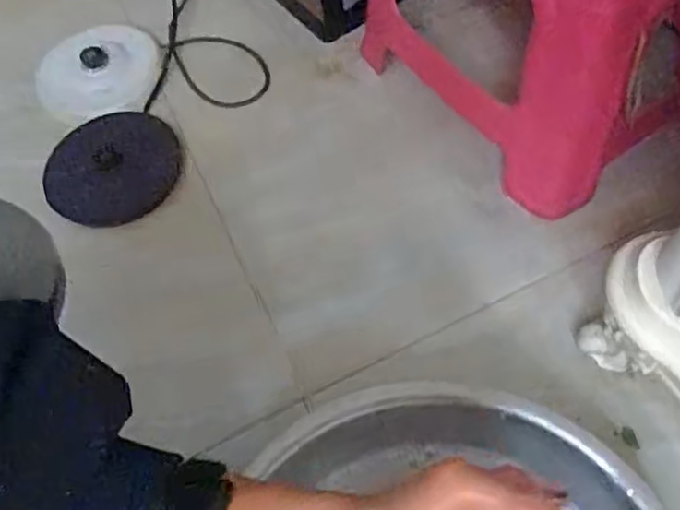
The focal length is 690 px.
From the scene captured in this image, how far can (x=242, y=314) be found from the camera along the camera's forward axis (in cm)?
72.0

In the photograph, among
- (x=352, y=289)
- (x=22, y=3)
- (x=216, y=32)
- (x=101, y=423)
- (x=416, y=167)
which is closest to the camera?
(x=101, y=423)

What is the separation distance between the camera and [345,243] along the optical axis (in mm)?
763

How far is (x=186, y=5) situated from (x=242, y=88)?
7.02 inches

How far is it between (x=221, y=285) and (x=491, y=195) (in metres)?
0.313

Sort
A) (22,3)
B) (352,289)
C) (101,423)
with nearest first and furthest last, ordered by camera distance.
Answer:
1. (101,423)
2. (352,289)
3. (22,3)

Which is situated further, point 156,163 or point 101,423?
point 156,163

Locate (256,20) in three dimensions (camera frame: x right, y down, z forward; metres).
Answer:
(-0.115, -0.321, 0.934)

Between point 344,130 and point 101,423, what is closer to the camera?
point 101,423

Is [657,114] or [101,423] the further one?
[657,114]

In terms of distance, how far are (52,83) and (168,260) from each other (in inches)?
13.51

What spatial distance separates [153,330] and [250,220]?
16.2 centimetres

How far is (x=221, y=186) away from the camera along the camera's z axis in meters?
0.808

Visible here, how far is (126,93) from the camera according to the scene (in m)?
0.873

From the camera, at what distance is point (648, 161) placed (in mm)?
672

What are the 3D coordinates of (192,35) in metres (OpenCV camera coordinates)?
(-0.201, -0.298, 0.929)

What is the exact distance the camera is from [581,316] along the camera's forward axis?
67.5cm

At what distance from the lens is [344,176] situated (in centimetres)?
81.2

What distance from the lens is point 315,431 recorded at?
558 mm

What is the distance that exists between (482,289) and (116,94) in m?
0.520

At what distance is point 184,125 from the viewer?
0.857m

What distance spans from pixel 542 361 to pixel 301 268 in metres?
0.264

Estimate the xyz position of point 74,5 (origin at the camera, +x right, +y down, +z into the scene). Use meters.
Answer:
(-0.382, -0.360, 0.985)
